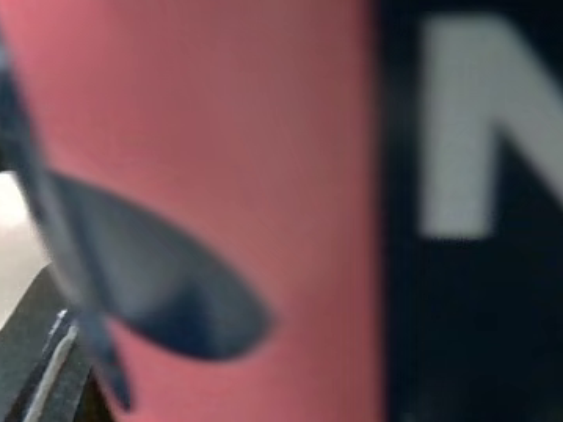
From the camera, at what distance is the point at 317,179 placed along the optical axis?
0.129 feet

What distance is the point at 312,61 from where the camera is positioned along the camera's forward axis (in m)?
0.035

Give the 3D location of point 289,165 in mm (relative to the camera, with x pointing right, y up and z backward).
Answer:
(1, 3, -39)

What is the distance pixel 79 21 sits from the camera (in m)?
0.040

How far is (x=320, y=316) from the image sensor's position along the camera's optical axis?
45 millimetres

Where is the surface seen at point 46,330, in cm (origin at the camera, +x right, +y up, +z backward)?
(-2.5, -1.3, -6.8)

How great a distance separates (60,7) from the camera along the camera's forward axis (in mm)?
40

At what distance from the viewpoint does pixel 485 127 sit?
3.6 cm

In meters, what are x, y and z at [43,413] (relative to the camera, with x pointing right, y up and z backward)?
(-0.023, -0.019, -0.061)

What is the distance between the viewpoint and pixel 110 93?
1.61 inches

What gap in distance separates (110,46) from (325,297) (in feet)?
0.073

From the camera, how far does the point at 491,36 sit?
1.29 inches

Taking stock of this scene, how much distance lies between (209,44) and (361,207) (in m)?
0.014

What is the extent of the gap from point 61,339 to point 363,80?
4.7 centimetres

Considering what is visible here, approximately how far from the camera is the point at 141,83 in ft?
0.129
